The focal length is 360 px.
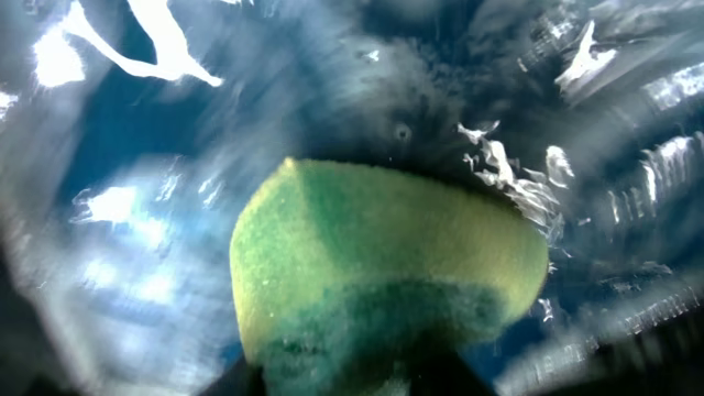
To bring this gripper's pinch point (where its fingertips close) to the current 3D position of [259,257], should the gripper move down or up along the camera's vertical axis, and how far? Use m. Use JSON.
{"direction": "up", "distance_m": 0.021}

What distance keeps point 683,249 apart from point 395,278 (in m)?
0.075

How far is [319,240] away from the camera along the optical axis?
0.230ft

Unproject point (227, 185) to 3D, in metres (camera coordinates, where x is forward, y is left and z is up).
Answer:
(0.078, 0.028, 0.003)

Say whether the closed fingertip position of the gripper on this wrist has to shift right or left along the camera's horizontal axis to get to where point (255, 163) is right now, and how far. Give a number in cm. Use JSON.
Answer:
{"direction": "left", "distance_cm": 1.9}

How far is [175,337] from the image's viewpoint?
0.131m

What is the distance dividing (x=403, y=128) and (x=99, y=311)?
0.122 meters

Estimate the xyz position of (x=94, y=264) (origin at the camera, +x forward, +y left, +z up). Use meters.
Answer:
(0.104, 0.076, -0.019)

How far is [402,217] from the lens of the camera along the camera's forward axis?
70mm

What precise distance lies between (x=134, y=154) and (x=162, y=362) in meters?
0.109

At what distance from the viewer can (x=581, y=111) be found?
63mm

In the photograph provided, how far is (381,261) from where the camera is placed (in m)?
0.069

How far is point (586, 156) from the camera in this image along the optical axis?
2.72 inches

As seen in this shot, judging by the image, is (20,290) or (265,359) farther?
(20,290)

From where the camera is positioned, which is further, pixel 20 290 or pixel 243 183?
pixel 20 290

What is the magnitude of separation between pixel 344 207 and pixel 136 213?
2.20 inches

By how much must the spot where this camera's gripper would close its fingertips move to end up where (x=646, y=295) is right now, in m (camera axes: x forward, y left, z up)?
(0.003, -0.083, 0.007)

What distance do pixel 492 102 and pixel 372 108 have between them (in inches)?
0.83

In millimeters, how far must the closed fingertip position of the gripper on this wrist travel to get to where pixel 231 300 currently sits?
42

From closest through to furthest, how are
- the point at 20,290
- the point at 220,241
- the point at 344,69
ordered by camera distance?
the point at 344,69 → the point at 220,241 → the point at 20,290

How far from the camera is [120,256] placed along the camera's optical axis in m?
0.101

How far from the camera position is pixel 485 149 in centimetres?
6.9

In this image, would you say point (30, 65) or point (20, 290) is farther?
point (20, 290)

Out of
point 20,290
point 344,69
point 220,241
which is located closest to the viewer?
point 344,69

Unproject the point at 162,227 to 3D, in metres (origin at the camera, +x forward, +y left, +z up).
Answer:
(0.091, 0.049, -0.007)

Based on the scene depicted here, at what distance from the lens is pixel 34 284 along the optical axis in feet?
0.365

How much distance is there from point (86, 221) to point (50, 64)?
0.043 meters
